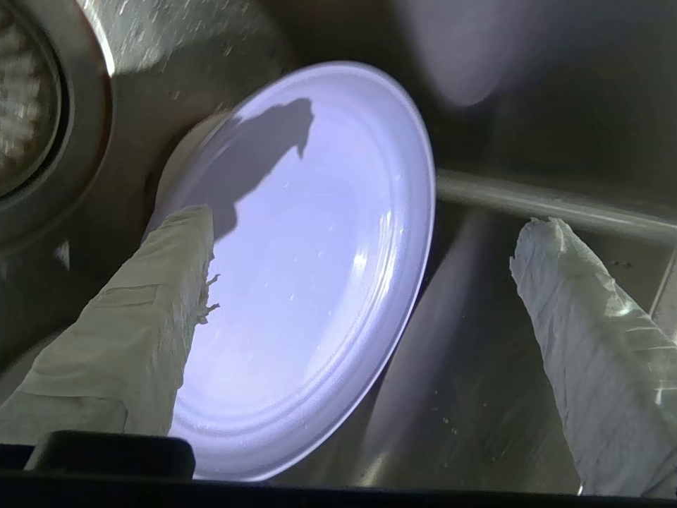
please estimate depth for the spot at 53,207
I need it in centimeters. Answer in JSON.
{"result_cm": 18.8}
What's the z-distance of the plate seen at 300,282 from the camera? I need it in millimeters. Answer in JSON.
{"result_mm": 257}
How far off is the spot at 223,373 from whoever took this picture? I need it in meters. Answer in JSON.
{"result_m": 0.228}
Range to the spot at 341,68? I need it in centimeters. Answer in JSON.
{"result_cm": 18.2}
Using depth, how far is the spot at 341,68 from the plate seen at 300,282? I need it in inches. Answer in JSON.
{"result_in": 4.7}
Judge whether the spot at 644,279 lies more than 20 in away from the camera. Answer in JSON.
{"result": false}
